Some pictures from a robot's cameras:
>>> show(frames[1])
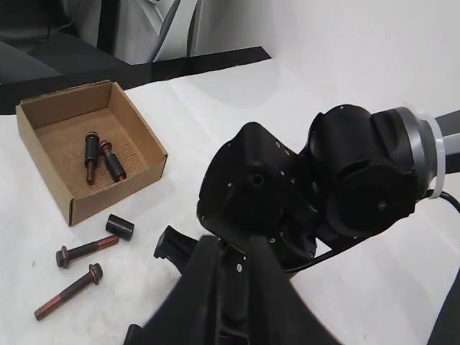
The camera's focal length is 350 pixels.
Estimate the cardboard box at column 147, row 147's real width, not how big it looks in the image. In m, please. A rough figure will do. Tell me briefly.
Looks like 0.15m.

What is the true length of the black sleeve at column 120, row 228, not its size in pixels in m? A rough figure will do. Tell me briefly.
Around 0.03m, longest side.

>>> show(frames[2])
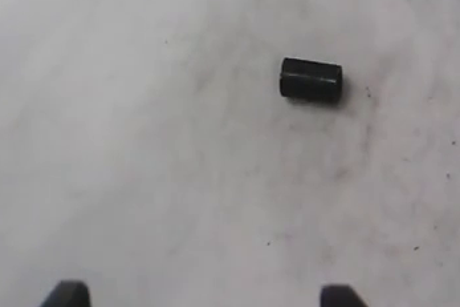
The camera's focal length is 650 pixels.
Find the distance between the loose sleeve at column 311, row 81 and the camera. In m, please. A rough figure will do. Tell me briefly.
The depth is 0.31m.

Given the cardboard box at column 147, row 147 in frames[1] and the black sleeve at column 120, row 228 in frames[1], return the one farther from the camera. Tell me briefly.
It's the cardboard box.

